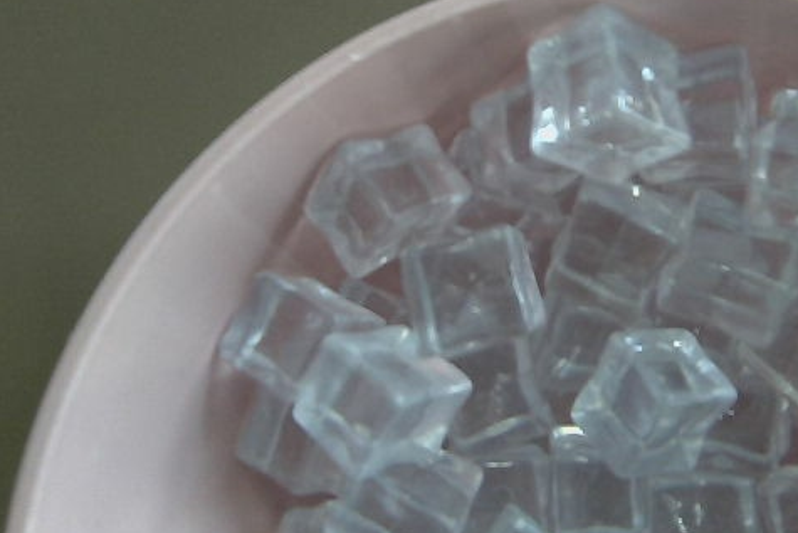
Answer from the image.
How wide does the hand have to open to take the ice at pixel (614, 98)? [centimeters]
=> ~2.6 centimeters
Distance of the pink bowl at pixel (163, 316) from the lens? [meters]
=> ~0.131 meters
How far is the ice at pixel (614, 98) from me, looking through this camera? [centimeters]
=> ~13.3 centimeters
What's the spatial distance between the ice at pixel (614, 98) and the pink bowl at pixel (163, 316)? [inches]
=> ~3.3 inches
